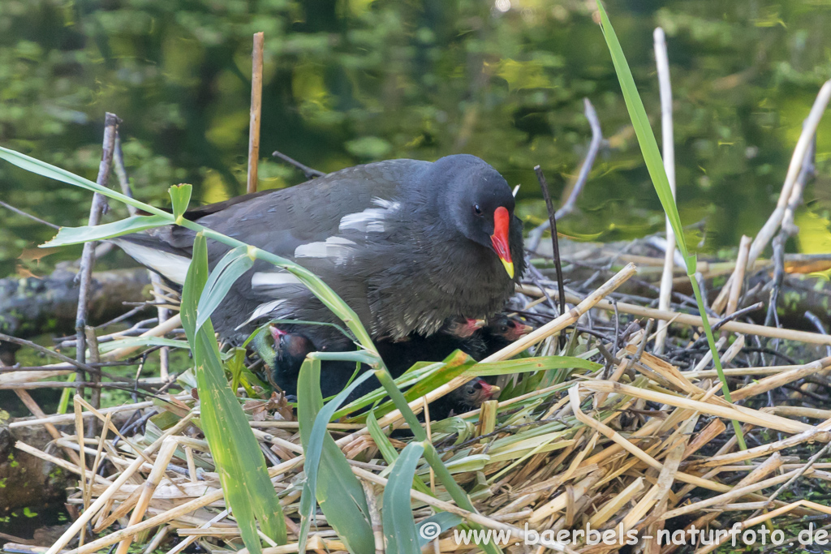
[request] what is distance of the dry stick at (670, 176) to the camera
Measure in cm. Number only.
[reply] 89
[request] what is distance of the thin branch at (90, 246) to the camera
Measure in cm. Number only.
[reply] 81
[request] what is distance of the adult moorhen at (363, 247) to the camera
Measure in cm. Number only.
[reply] 80
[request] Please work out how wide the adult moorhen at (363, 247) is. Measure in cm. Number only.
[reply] 13
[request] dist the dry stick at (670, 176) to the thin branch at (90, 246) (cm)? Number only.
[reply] 46
